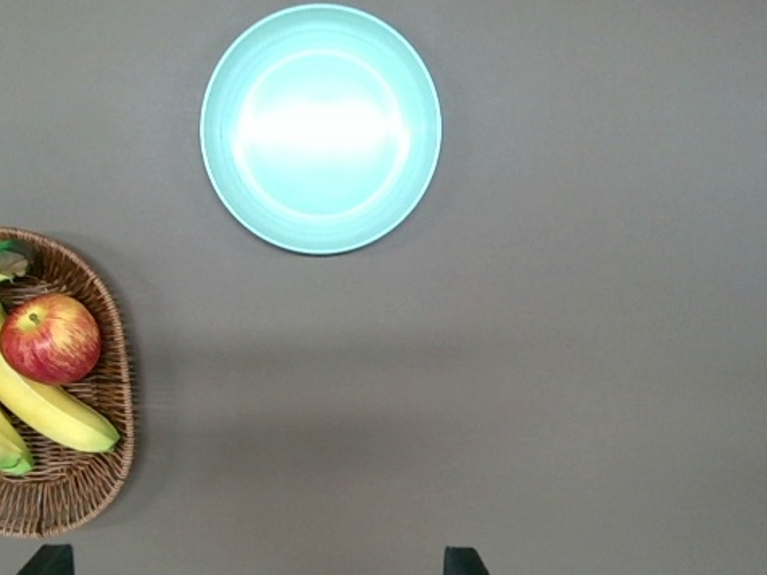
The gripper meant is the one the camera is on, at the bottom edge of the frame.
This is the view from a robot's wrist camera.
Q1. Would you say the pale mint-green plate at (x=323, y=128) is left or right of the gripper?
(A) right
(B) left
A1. (A)

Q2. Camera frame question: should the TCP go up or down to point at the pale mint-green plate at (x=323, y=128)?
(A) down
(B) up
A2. (B)

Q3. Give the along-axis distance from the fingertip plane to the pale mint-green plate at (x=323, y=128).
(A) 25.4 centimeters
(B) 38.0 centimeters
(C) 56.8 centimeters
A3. (B)

